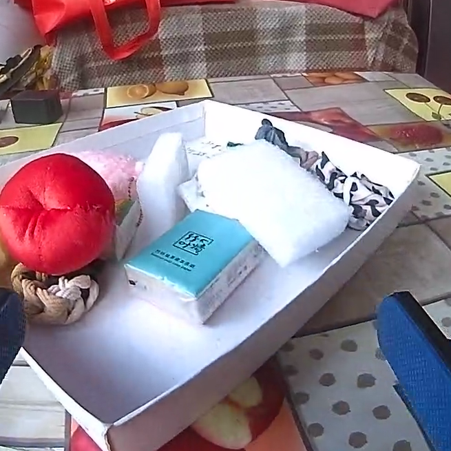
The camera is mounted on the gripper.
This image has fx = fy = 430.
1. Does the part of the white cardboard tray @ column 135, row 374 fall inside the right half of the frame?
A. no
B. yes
A
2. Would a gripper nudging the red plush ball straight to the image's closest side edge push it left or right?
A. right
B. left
B
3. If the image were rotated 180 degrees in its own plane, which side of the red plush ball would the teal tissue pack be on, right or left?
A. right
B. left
B
